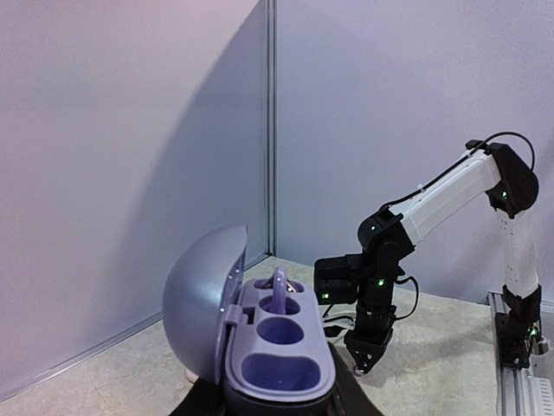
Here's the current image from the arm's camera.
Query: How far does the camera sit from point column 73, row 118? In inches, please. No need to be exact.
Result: 17
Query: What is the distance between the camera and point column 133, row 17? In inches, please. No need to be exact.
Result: 19
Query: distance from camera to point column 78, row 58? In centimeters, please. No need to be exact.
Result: 41
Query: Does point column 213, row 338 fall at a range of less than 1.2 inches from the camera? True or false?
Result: False
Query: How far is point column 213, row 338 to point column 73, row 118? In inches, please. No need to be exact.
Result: 21
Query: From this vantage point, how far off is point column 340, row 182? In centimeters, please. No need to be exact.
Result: 86
